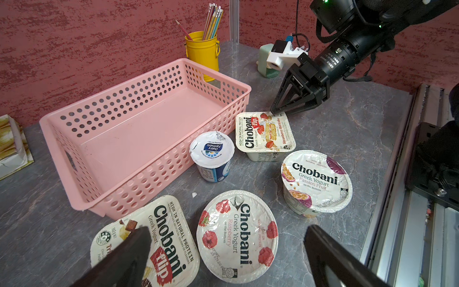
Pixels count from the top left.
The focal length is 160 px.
Operator: If a list named the rectangular strawberry Chobani yogurt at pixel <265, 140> as the compact one and the pink basket at pixel <118, 138> as the bulky one, would the list contain an error? Answer in JSON.
Robot: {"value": "no"}
Operator: For someone behind the camera facing the same way, is the pink basket at pixel <118, 138> on their left-hand side? Answer in JSON.
Robot: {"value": "yes"}
Operator: Would the pink basket at pixel <118, 138> fit inside a box that only just holds the rectangular strawberry Chobani yogurt? Answer in JSON.
Robot: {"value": "no"}
Operator: If the goal is to get the pink basket at pixel <118, 138> nearer the photo's vertical midline, should I tap its left or right side? Answer in JSON.
Robot: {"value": "left"}
